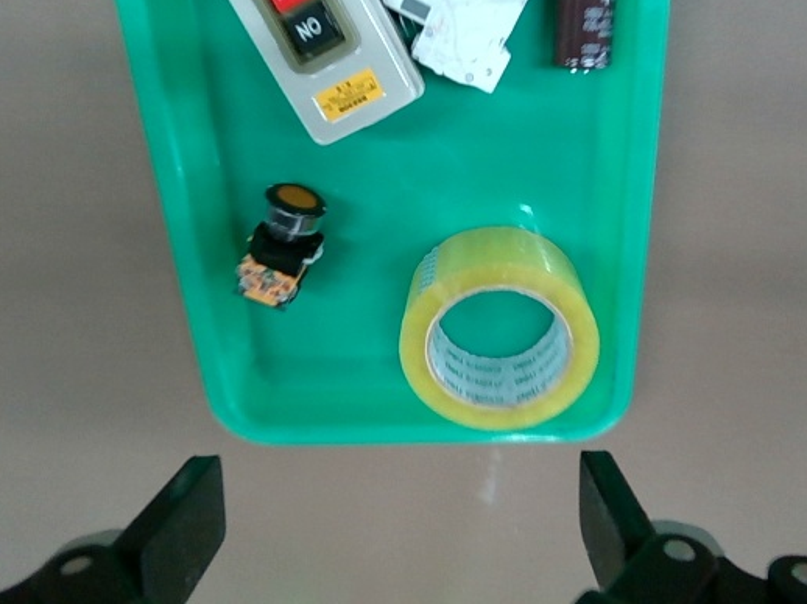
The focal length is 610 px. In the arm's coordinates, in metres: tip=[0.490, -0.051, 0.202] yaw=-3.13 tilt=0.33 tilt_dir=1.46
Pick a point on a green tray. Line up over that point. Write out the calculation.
Green tray: pixel (550, 156)
Where the gripper would land: (438, 200)
Error right in the image: about 0.063 m
Error up in the image: about 0.026 m
Image right, in the arm's axes = (cos(yaw), sin(yaw)) = (cos(-3.13), sin(-3.13)) = (-1.000, -0.012)
Image up, in the arm's axes = (-sin(yaw), cos(yaw)) = (0.012, -1.000)
Move = error right * image right + error up * image up = 0.063 * (-1.000, -0.012) + 0.026 * (0.012, -1.000) = (-0.063, -0.027) m
Goal = tip + move = (0.490, -0.051) + (-0.063, -0.027) = (0.427, -0.078) m
Length of the move = sqrt((-0.063)^2 + (-0.027)^2) = 0.069 m
Lined up to begin with (within 0.02 m)? 0.069 >= 0.02, so no
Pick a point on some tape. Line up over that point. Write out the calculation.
Tape: pixel (511, 393)
Where the gripper would land: (438, 200)
Error right in the image: about 0.043 m
Error up in the image: about -0.110 m
Image right, in the arm's axes = (cos(yaw), sin(yaw)) = (cos(-3.13), sin(-3.13)) = (-1.000, -0.012)
Image up, in the arm's axes = (-sin(yaw), cos(yaw)) = (0.012, -1.000)
Move = error right * image right + error up * image up = 0.043 * (-1.000, -0.012) + (-0.110) * (0.012, -1.000) = (-0.044, 0.109) m
Goal = tip + move = (0.490, -0.051) + (-0.044, 0.109) = (0.446, 0.058) m
Length of the move = sqrt((-0.044)^2 + 0.109^2) = 0.118 m
Lined up to begin with (within 0.02 m)? 0.118 >= 0.02, so no
